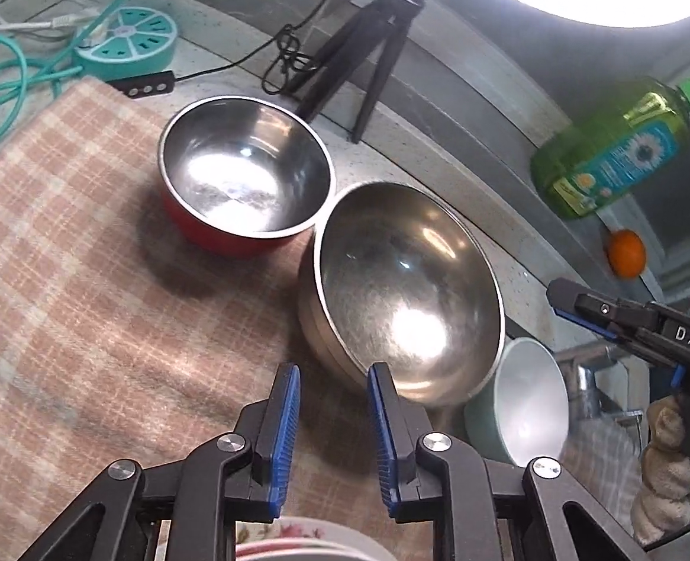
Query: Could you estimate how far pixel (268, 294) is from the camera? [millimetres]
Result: Its depth is about 237mm.
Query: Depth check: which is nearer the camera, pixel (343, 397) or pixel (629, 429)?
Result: pixel (343, 397)
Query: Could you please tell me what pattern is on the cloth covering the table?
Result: A checked plaid pattern
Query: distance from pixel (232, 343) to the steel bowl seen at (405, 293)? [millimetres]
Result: 120mm
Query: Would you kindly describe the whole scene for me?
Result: Several bowls, including shiny metal ones, sit on and around a checked cloth, with black gripper fingers with blue pads reaching in from the bottom. A green bottle and a small orange fruit-like object are near the right side, with part of another gripper below them. A teal power strip, cables and black stand legs are toward the top.
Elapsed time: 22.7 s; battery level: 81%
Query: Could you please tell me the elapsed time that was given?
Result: 22.7 s
